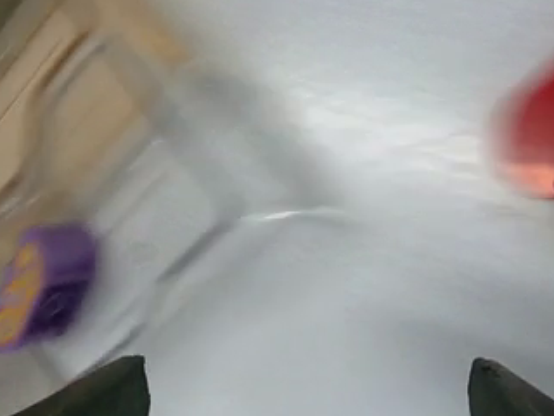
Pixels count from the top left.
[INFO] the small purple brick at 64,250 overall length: 2 inches
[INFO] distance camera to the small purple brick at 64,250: 11 inches
